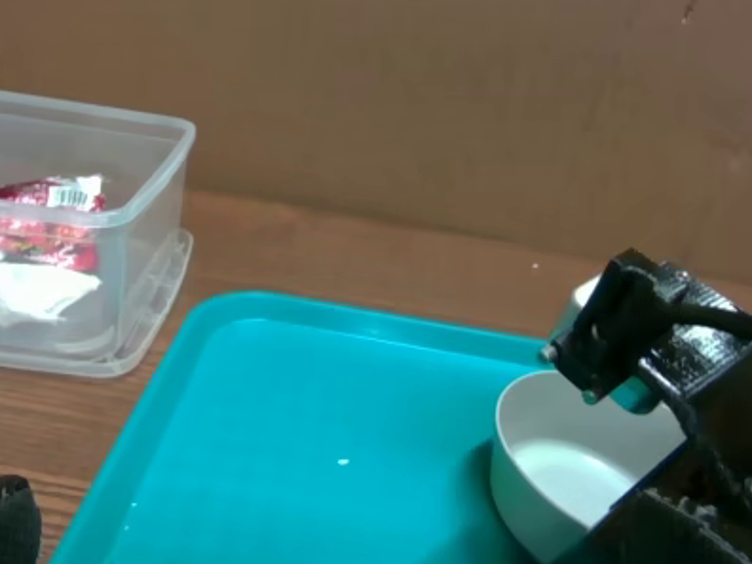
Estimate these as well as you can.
Side of the gripper the tray at 285,511 is on (as seen in the image): left
In this shot, the vertical image direction of the tray at 285,511 with respect to the red snack wrapper at 37,242 is down.
To reach the red snack wrapper at 37,242, the tray at 285,511 would have to move horizontally in the image, toward the left.
